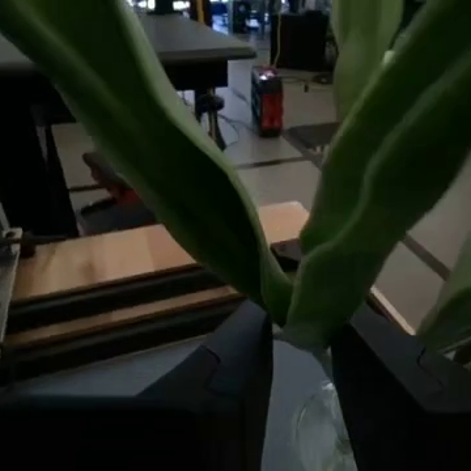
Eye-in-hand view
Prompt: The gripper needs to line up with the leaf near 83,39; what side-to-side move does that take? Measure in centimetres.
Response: 3.6 centimetres left, approximately.

